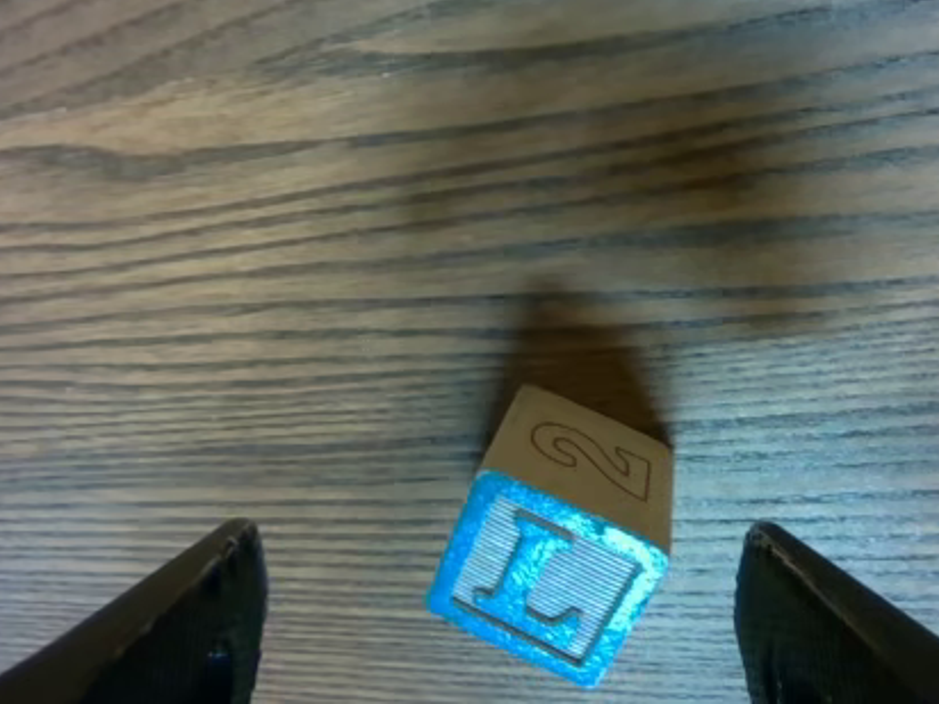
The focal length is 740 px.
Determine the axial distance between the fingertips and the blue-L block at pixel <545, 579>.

0.009 m

